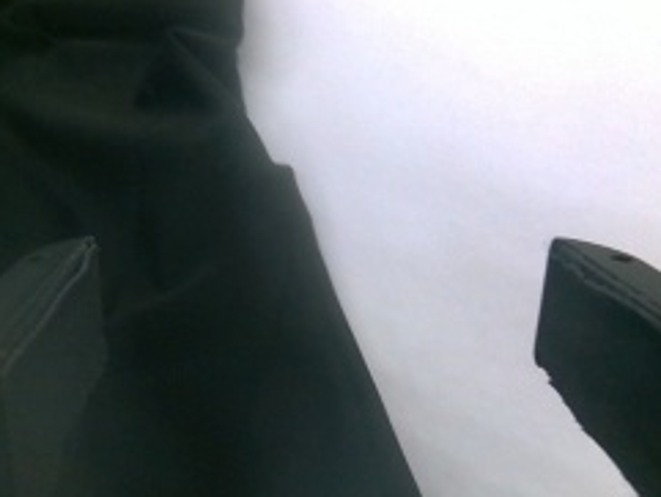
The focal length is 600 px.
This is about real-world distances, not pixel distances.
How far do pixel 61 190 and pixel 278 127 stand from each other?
0.08 meters

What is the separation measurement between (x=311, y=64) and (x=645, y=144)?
0.12 meters

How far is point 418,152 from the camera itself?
0.21 m

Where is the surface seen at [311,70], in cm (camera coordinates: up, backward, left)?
(6.9, -22.8, 0.8)

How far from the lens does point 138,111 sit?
20.0cm

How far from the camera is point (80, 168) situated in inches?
7.27

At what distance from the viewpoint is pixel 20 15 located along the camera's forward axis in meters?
0.23

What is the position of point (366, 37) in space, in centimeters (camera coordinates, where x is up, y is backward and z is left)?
(8.5, -24.0, -1.4)

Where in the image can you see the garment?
(26, 111)

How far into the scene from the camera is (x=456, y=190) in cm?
19.7

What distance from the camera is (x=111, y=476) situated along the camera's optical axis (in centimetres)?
13.1

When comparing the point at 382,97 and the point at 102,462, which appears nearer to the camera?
the point at 102,462

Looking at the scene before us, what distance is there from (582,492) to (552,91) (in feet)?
0.45

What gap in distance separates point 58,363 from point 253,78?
17.1 cm

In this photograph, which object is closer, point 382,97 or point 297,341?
point 297,341

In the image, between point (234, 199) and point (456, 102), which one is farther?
point (456, 102)

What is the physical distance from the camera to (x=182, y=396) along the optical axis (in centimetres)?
14.7

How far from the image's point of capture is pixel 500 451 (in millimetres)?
151
